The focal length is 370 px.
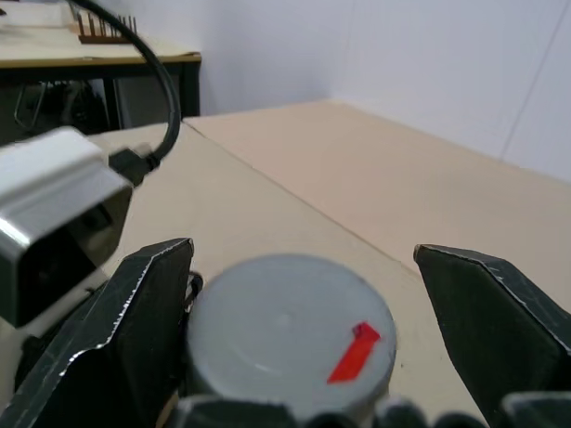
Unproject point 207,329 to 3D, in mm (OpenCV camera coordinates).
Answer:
(-17, 25, 80)

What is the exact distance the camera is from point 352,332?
8.0cm

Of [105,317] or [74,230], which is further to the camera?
[74,230]

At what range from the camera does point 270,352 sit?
76 millimetres

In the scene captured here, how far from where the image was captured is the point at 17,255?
0.093 meters

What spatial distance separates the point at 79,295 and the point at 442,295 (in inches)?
4.91

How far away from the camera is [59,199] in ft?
0.347

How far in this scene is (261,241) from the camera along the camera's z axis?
347 mm

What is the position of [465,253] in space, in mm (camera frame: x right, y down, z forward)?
(41, 9, 83)

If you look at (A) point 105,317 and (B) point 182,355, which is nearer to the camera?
(A) point 105,317

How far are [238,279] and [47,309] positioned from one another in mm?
74

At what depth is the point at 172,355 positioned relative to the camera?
82 mm

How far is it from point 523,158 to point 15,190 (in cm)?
67.9

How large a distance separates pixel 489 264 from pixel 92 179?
115mm

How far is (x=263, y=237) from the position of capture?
13.98 inches

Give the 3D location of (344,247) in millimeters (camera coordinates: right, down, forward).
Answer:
(57, 32, 353)

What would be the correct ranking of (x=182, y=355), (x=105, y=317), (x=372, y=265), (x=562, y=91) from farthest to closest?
1. (x=562, y=91)
2. (x=372, y=265)
3. (x=182, y=355)
4. (x=105, y=317)

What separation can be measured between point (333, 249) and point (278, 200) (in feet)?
0.344

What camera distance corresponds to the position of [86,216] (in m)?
0.111

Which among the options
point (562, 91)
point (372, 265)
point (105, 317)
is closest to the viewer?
point (105, 317)

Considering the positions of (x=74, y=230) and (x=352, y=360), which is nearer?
(x=352, y=360)

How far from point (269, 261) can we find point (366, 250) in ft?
0.892

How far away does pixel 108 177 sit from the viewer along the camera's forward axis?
12.1 centimetres
